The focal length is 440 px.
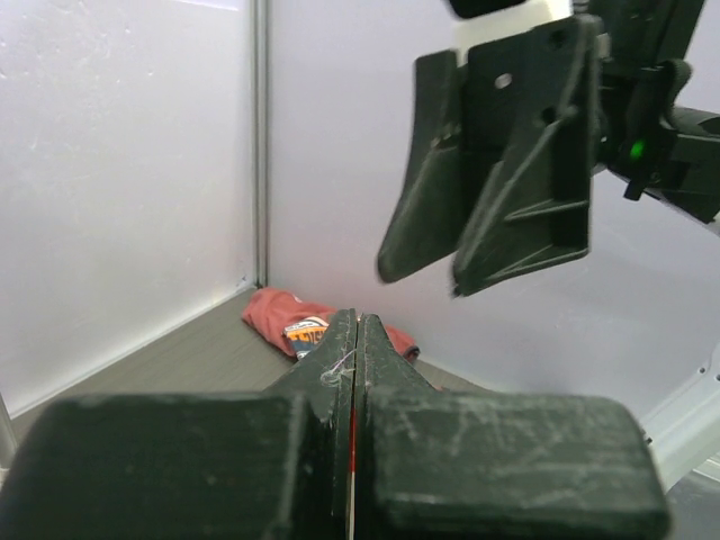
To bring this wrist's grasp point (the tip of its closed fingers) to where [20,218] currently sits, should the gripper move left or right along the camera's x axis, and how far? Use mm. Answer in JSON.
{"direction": "left", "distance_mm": 462}

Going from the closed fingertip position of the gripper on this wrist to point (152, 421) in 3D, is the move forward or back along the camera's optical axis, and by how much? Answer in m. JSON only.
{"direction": "back", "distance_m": 0.115}

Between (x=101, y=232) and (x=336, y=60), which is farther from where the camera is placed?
(x=336, y=60)

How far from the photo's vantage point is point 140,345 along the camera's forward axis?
813 millimetres

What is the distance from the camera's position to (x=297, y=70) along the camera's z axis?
2.754ft

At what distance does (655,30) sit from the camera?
23.0 cm

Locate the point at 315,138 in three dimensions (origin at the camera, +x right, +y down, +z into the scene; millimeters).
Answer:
(-89, -264, 873)

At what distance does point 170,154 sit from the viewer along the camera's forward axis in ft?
2.52

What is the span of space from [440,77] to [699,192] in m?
0.18

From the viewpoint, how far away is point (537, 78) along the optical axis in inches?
7.16

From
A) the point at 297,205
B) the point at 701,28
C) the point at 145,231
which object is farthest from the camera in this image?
the point at 297,205

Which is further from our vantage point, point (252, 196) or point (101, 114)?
point (252, 196)

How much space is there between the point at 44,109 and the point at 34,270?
0.740 feet

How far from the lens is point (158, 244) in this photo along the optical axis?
80.2cm

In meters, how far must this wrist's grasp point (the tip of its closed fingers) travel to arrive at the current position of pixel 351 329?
0.02

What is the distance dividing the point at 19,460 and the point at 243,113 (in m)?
0.93

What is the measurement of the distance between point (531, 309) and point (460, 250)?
669 mm

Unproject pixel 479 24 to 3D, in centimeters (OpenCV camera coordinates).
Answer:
(6.1, -12.6, 22.3)

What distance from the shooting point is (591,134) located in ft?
0.60

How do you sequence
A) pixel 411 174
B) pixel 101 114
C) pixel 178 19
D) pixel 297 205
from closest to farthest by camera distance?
1. pixel 411 174
2. pixel 101 114
3. pixel 178 19
4. pixel 297 205

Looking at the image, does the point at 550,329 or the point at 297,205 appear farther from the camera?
the point at 297,205

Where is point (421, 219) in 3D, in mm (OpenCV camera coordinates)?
(28, -23, 199)

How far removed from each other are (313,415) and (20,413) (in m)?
0.82

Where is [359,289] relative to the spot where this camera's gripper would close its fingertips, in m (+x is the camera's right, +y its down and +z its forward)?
(0.001, 0.021, 0.800)

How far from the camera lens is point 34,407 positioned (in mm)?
676

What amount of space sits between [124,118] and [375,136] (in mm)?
414

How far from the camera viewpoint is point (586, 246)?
196mm
